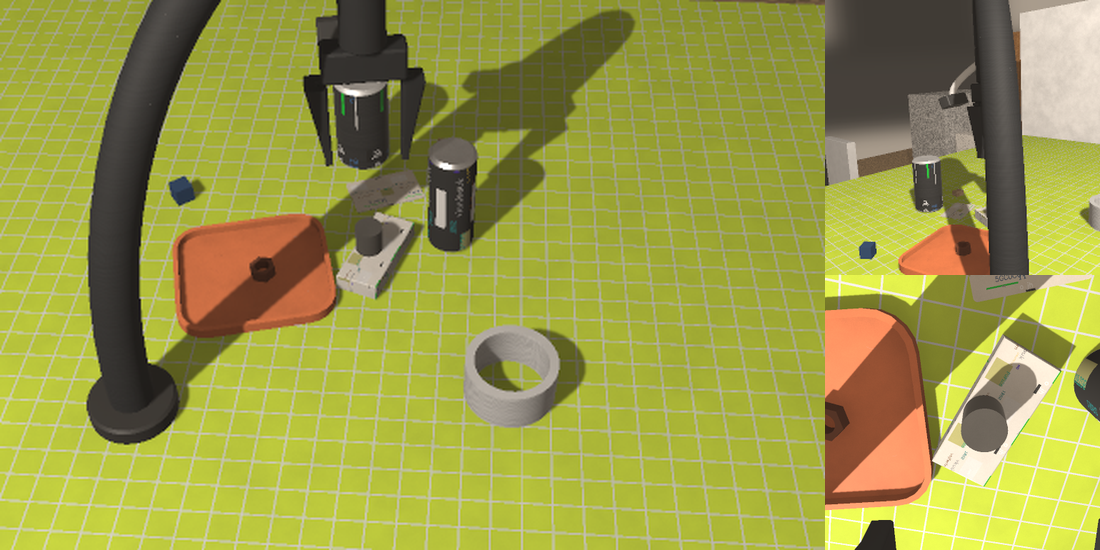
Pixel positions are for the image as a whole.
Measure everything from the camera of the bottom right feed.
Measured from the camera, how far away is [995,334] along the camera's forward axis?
0.780 feet

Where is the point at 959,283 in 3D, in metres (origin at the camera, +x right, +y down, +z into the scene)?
(-0.002, -0.092, 0.228)

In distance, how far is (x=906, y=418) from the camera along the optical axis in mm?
259

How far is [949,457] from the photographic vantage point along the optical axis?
0.25m

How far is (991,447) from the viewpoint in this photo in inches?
8.28

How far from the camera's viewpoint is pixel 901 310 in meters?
0.24

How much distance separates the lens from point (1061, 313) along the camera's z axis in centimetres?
23.1

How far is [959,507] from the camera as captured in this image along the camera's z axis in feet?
0.95

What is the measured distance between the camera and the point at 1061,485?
277 mm

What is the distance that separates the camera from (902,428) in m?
0.26
